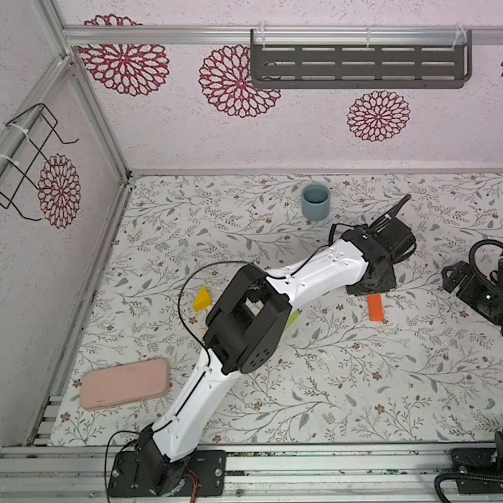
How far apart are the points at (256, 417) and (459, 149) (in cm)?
89.6
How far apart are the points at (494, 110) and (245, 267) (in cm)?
87.7
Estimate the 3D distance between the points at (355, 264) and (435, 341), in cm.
38.4
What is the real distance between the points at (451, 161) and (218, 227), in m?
0.713
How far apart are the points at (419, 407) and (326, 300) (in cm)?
28.8
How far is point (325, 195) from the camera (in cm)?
109.7
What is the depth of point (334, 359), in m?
0.891
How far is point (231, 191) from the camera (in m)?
1.196
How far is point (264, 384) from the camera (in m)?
0.860
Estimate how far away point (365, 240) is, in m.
0.718
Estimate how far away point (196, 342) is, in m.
0.572
